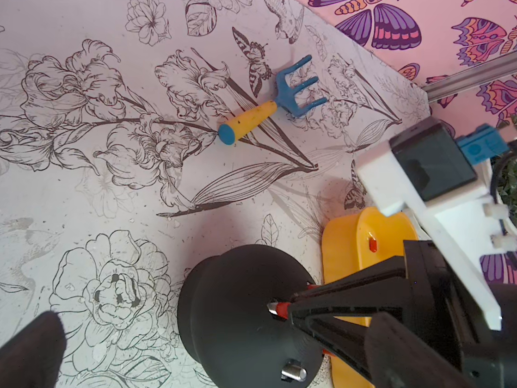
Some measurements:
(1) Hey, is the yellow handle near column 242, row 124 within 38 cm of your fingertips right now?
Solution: yes
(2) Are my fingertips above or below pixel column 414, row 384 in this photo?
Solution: above
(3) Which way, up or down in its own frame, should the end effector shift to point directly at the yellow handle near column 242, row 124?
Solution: down
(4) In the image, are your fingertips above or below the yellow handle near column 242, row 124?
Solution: below
